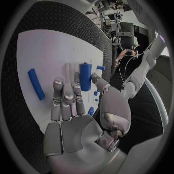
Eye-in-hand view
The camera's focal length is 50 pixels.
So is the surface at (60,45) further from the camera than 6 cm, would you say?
Yes.
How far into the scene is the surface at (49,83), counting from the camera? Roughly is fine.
I'd estimate 9 cm.
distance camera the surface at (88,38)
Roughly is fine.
15 cm from the camera.
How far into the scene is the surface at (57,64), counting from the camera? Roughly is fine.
Looks like 10 cm.
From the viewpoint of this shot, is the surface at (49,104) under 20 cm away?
Yes.
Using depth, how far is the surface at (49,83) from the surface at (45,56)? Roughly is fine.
5 cm or so.
